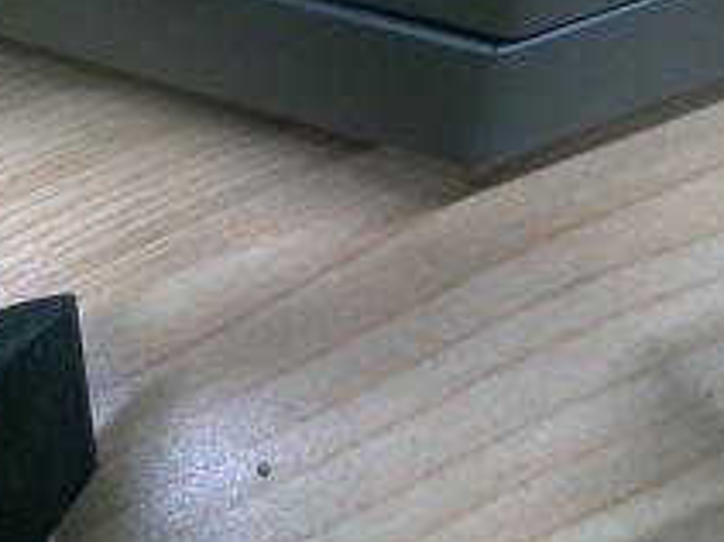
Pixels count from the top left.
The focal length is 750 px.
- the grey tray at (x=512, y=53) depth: 10.5 cm.
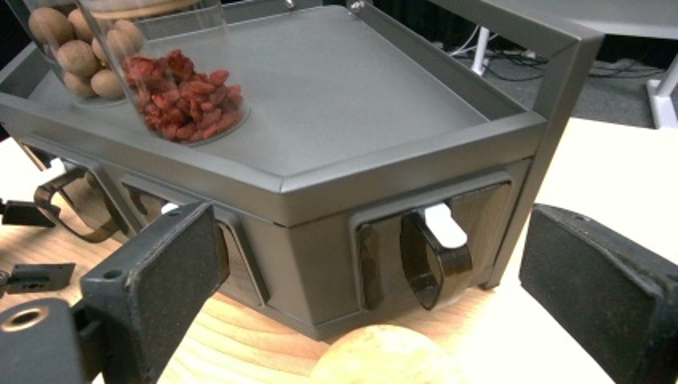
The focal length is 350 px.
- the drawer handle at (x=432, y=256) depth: 17.4 cm.
